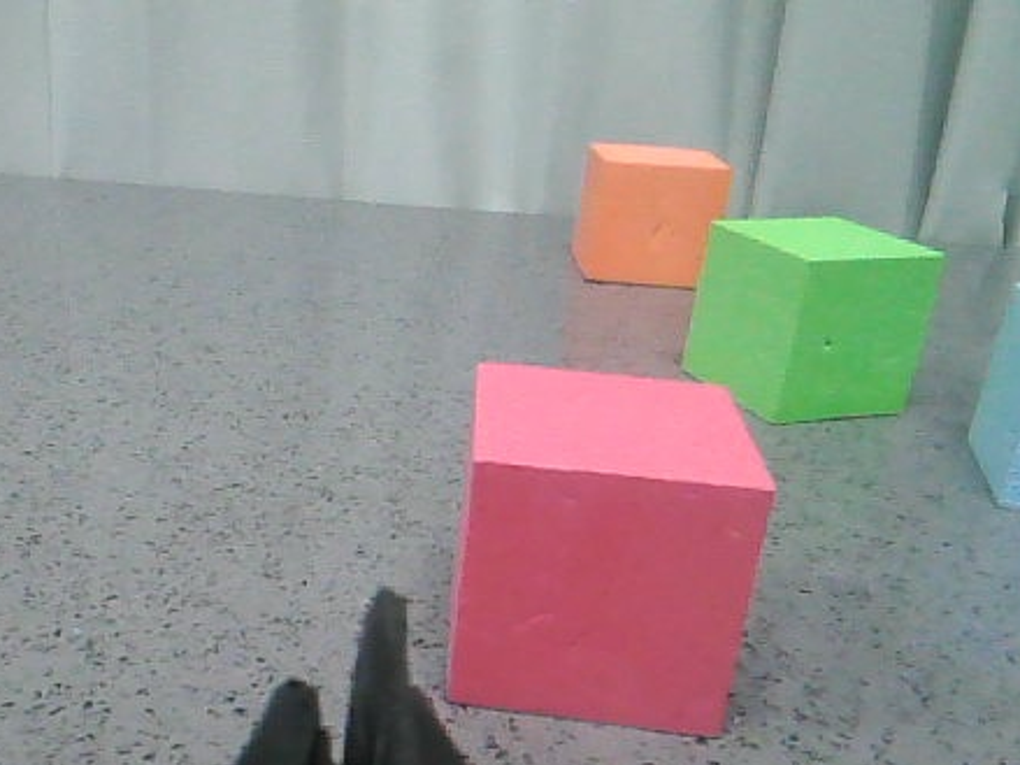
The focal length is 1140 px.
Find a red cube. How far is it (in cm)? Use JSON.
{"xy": [619, 489], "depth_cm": 22.9}
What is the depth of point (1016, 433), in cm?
36.5
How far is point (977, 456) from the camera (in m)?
0.403
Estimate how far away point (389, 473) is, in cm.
36.4
